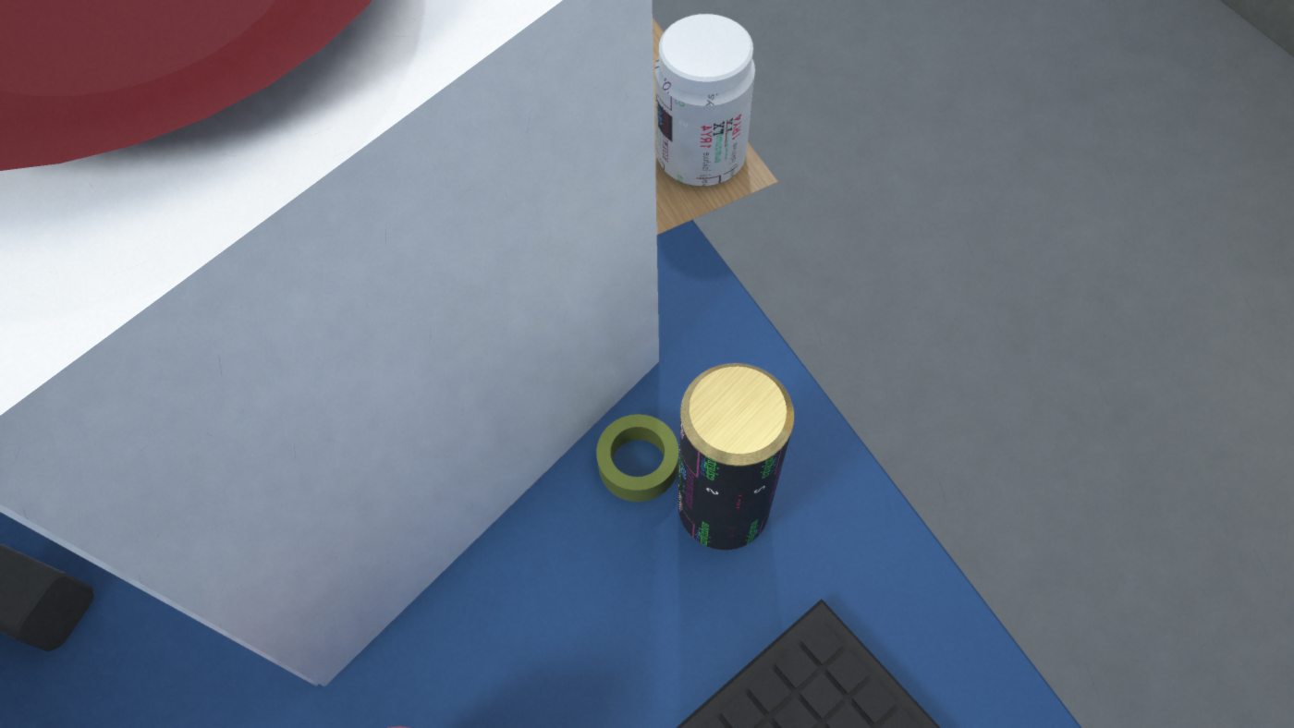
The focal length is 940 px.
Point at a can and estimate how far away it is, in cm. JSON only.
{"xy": [731, 453], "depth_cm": 42.7}
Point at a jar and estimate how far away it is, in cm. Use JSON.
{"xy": [703, 99], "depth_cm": 59.4}
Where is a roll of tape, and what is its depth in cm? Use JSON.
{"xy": [632, 432], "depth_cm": 56.8}
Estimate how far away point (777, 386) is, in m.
0.443
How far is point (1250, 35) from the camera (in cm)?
177.7
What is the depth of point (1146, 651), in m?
1.242
